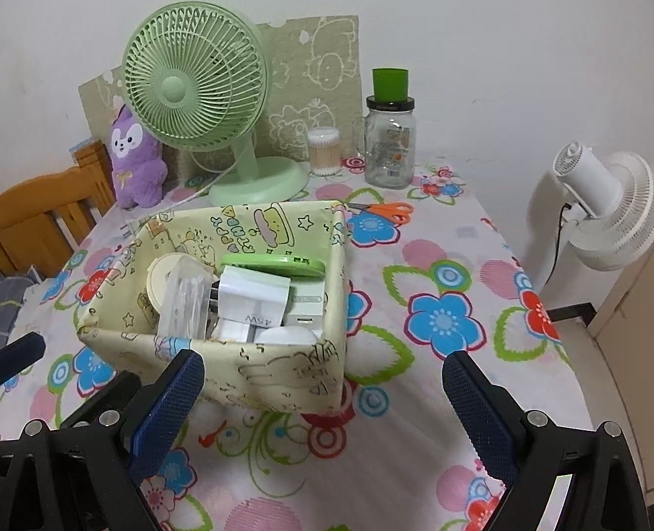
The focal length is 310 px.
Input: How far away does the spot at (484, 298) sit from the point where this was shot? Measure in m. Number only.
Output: 0.290
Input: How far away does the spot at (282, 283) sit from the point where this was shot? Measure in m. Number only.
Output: 0.243
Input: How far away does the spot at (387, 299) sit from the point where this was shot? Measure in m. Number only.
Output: 0.302
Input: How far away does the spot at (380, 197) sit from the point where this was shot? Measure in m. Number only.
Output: 0.451
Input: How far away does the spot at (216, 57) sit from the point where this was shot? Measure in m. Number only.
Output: 0.264
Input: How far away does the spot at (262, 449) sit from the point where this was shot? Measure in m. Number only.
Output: 0.199
